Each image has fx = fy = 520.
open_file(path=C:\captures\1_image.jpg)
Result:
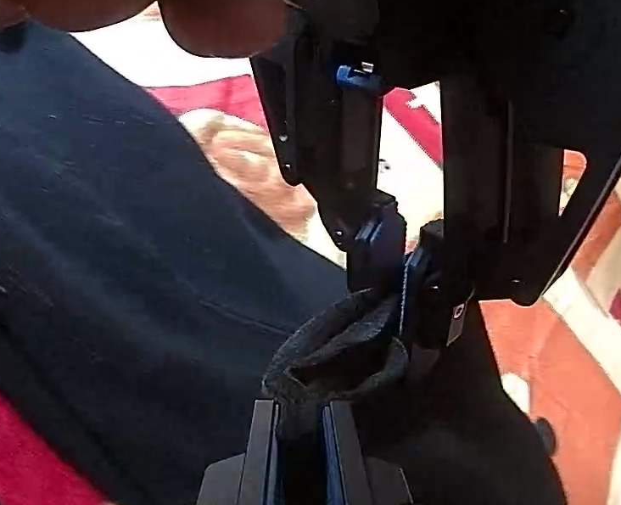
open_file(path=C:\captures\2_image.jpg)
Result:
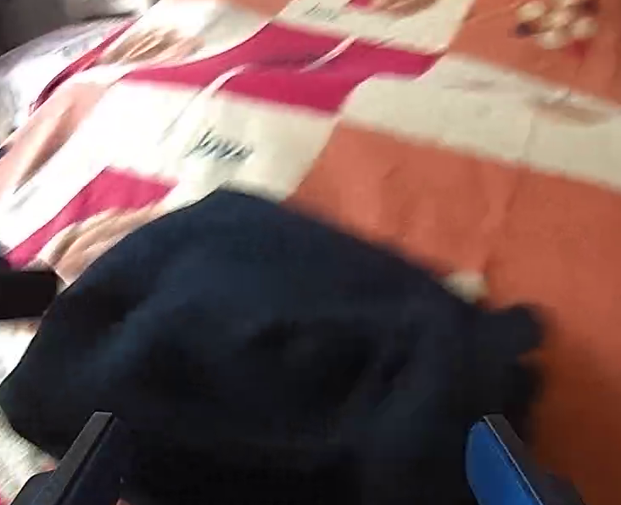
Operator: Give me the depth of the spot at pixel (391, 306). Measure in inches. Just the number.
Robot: 8.5
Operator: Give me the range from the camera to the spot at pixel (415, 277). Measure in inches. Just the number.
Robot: 9.0
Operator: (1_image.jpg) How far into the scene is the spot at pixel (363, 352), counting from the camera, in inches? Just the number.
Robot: 5.8
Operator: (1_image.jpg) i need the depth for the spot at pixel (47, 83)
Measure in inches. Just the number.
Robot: 7.7
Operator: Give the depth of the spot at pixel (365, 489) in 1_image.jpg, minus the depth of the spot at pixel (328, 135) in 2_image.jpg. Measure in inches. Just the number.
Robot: -11.7
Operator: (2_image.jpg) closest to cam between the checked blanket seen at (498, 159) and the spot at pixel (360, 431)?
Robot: spot at pixel (360, 431)
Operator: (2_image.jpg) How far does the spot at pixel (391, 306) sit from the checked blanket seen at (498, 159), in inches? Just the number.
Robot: 6.8
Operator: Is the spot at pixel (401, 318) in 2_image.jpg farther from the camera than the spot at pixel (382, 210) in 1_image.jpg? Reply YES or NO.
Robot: YES.
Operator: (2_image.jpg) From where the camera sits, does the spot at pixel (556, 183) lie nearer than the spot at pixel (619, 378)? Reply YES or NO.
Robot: NO.
